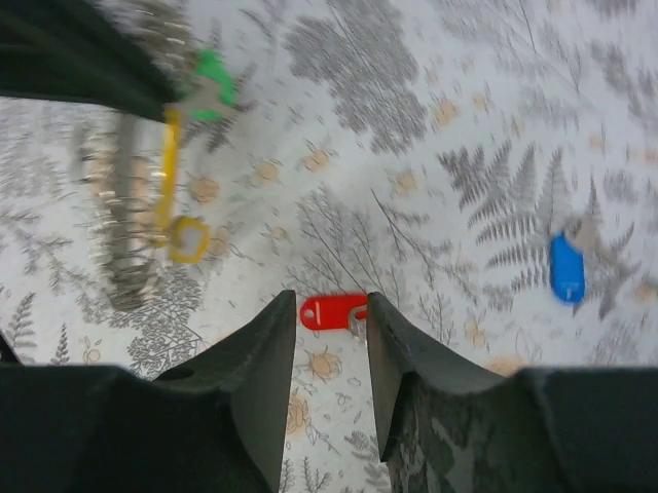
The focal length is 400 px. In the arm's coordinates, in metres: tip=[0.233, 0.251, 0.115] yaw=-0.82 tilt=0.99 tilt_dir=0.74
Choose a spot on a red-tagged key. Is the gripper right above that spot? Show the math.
Red-tagged key: pixel (321, 312)
Spot straight below the gripper: (328, 300)
Error right in the image ~ -0.005 m
Error up in the image ~ -0.007 m
Image right, in the arm's axes = (cos(yaw), sin(yaw)) = (cos(-0.82), sin(-0.82)) = (0.682, -0.731)
Image up, in the arm's axes = (-sin(yaw), cos(yaw)) = (0.731, 0.682)
Move = error right * image right + error up * image up = -0.005 * (0.682, -0.731) + (-0.007) * (0.731, 0.682) = (-0.009, -0.001) m
New position = tip + move = (0.233, 0.251) + (-0.009, -0.001) = (0.224, 0.250) m
Distance to move = sqrt((-0.009)**2 + (-0.001)**2) = 0.009 m
Lined up (within 0.02 m)? 0.009 < 0.02, so yes
